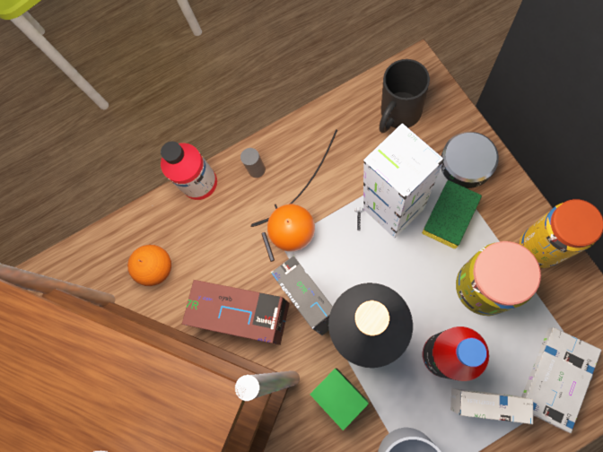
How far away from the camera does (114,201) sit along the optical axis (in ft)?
4.998

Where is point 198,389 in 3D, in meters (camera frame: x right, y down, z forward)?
(-0.092, 0.146, 0.454)

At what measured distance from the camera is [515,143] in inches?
49.64

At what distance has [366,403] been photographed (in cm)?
66.5

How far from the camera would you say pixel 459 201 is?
0.754 meters

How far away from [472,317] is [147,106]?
124.1cm

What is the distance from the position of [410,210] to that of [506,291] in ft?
0.535

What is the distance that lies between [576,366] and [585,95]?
52.9cm

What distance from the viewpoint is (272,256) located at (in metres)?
0.789

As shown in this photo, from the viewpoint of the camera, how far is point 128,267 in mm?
766

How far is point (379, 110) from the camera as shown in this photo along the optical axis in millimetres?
841

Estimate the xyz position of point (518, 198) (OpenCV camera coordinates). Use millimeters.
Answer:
(339, -43, 775)

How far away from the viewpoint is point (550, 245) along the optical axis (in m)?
0.645

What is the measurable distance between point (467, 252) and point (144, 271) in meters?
0.486

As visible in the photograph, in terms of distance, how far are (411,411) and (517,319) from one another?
0.205m

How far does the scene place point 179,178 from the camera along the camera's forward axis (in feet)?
2.449

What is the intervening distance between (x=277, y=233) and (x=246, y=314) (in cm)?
12.5

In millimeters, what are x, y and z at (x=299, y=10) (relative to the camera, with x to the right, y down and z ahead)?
(-7, -697, 1629)
